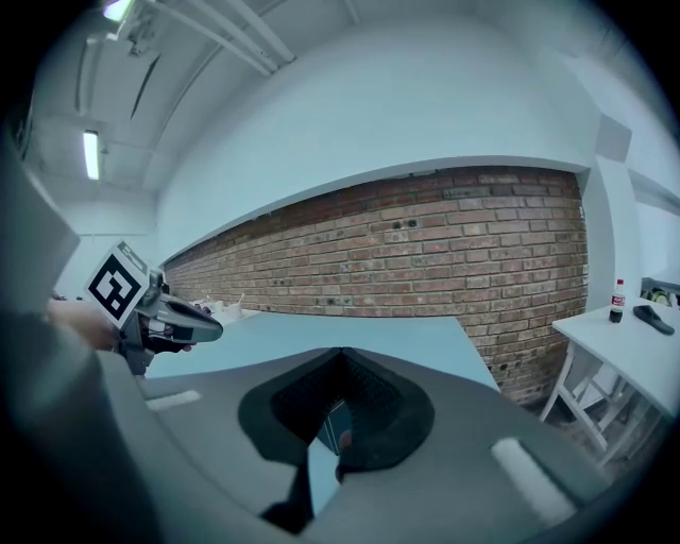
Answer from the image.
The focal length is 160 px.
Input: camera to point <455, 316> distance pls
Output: 619 mm
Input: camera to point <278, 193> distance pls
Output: 766 mm
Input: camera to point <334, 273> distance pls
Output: 828 mm
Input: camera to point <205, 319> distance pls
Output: 179 mm
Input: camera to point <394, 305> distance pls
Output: 723 mm
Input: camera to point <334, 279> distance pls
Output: 831 mm
